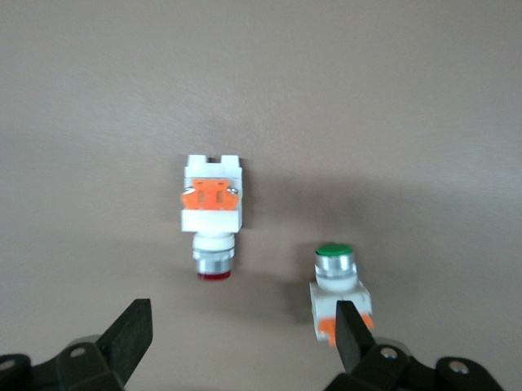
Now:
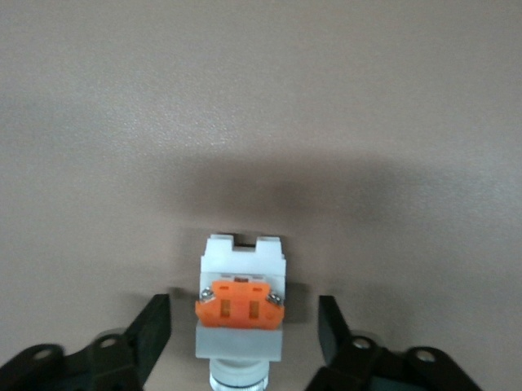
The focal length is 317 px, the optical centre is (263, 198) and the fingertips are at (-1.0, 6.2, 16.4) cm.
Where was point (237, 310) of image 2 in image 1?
[208, 198]
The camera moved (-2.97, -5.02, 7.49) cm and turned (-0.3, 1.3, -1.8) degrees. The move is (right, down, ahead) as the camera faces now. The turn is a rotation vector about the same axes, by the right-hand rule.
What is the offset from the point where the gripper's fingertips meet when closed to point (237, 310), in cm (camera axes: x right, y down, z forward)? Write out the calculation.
Match in image 1: (208, 198)
Lens distortion: small
Corrected for the turn = (208, 198) rotated by (0.3, -1.3, 1.8) degrees = (201, 194)
Parallax in y = 194 − 310 = -116 px
Pixels from centre = 194 − 198 = -4 px
Depth = (focal length × move down − pixels from centre × move ahead) ÷ parallax = (317 × (-5.02) − (-4) × 7.49) ÷ (-116) = (-1591.34 − (-29.96)) ÷ (-116) = -1561.38 ÷ (-116) = 13.5 cm
Right of the camera = (x − centre x) × depth ÷ focal length = (237 − 263) × 13.5 ÷ 317 = -1.1 cm
Down from the camera = (y − centre y) × depth ÷ focal length = (310 − 198) × 13.5 ÷ 317 = 4.8 cm
Offset = (right, down, depth) − fingertips = (-1.1, 4.8, 13.5) − (-1.0, 6.2, 16.4) = (-0.1, -1.4, -2.9) cm
Is that point where the fingertips would close? maybe
